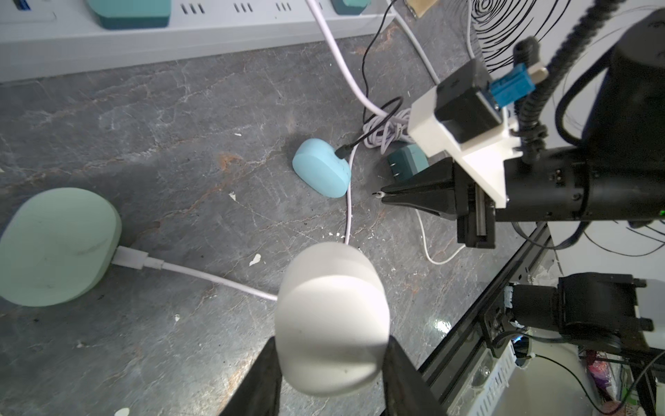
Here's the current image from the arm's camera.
Operator: If you measured straight from point (529, 385) to point (67, 335) with a ruler, what would you get?
[a] 7.9 inches [b] 11.4 inches [c] 23.5 inches [d] 16.4 inches
Robot: c
Operator: Who is nearer to the camera, point (126, 246) or point (428, 376)?
[a] point (428, 376) [b] point (126, 246)
Robot: b
Operator: Could you estimate how far point (529, 385) is from the camera?
[a] 7.9 inches [b] 4.0 inches [c] 15.6 inches
Robot: c
Operator: How far back from point (74, 190) is point (179, 124) along the optical axis?
[a] 9.2 inches [b] 2.1 inches [c] 4.4 inches [d] 19.3 inches
Robot: b
Operator: How far does the camera sit from point (67, 335)?
[a] 8.6 inches [b] 5.3 inches [c] 3.3 inches
Robot: b
Operator: How far from the camera would you say point (486, 51) is?
[a] 5.2 inches [b] 22.7 inches [c] 2.5 inches [d] 10.8 inches
Robot: b
